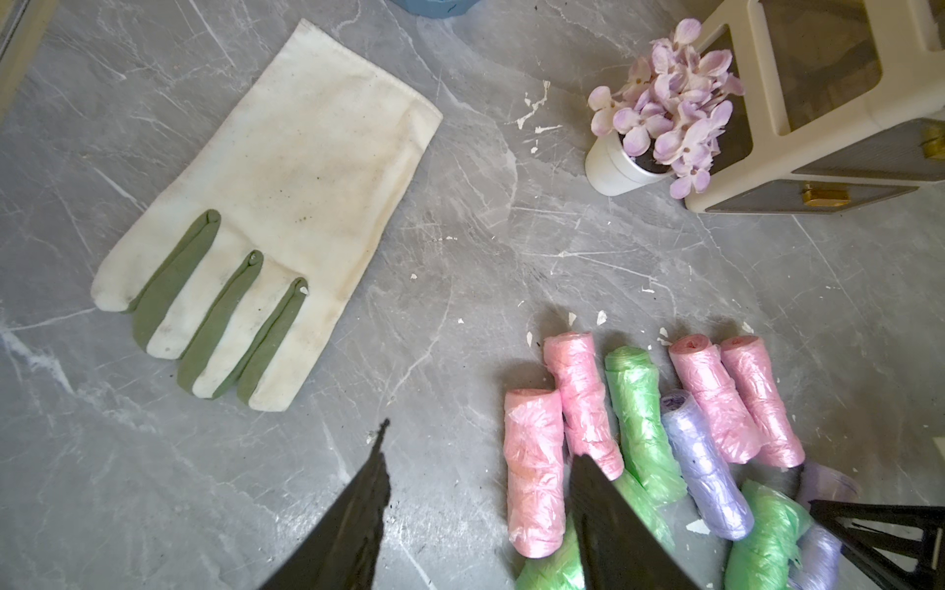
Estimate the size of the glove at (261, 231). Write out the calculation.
Physical size ≈ 24.5 cm
Edge pixels: (180, 358), (370, 63)
Apparent size = √((370 - 180)² + (358 - 63)²) = 351 px
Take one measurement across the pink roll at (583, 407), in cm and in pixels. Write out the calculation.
Physical size ≈ 3.1 cm
Edge pixels: (564, 413), (604, 402)
Apparent size = √((604 - 564)² + (413 - 402)²) = 41 px
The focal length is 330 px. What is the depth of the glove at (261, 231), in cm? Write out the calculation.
Distance = focal length × physical size / apparent size = 330 × 24.5 / 351 = 23.0 cm
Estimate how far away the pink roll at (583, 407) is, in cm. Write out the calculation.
Distance = focal length × physical size / apparent size = 330 × 3.1 / 41 = 25.0 cm
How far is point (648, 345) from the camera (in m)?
0.302
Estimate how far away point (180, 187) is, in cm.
22.3
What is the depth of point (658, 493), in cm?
24.0
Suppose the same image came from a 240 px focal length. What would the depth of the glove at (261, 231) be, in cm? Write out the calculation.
Distance = focal length × physical size / apparent size = 240 × 24.5 / 351 = 16.8 cm
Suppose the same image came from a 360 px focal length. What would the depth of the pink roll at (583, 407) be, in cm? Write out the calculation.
Distance = focal length × physical size / apparent size = 360 × 3.1 / 41 = 27.2 cm
